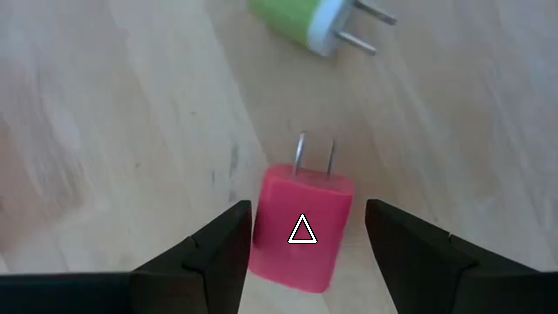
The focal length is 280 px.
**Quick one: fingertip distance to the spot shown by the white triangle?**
roughly 2.0cm

